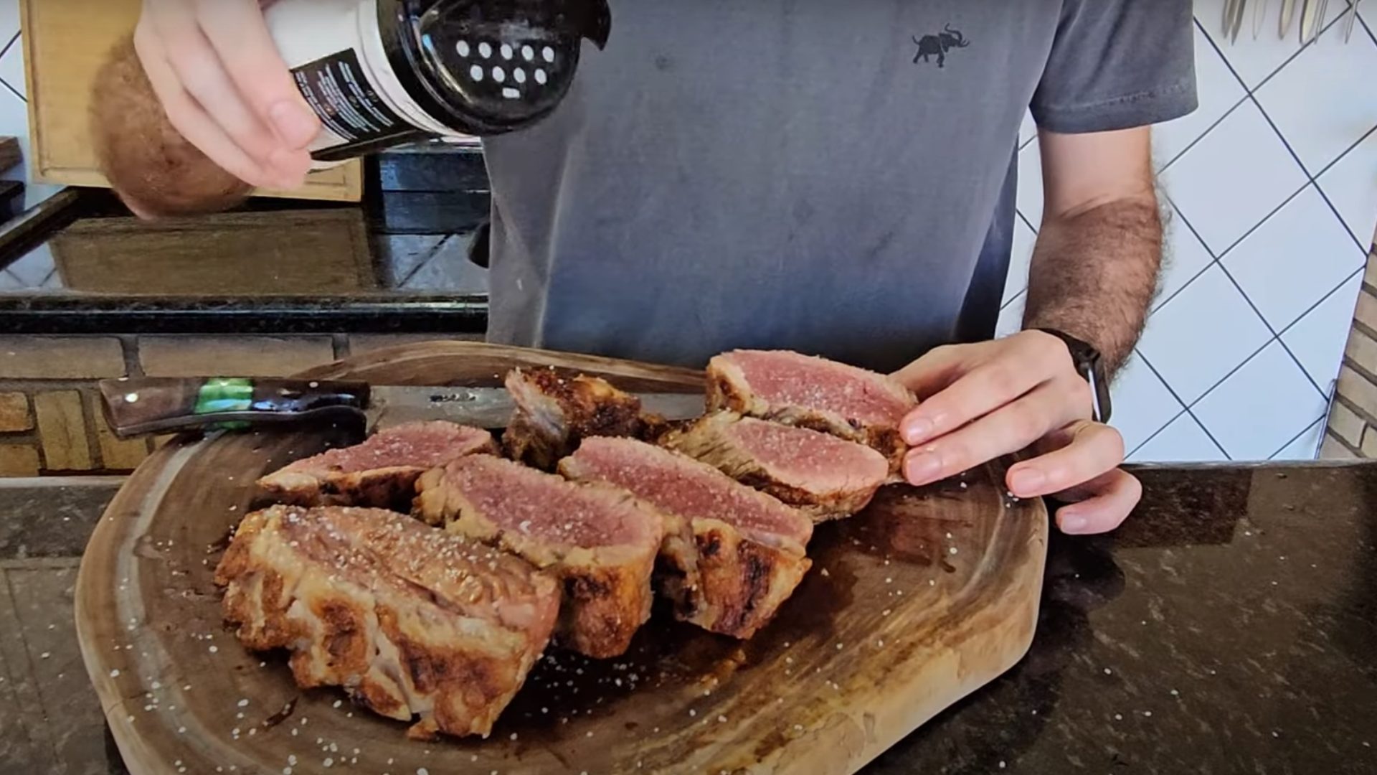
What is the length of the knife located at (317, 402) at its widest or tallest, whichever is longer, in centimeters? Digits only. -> 26.7
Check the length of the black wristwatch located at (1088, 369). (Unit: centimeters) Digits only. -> 5.0
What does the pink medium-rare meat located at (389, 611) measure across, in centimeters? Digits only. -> 7.0
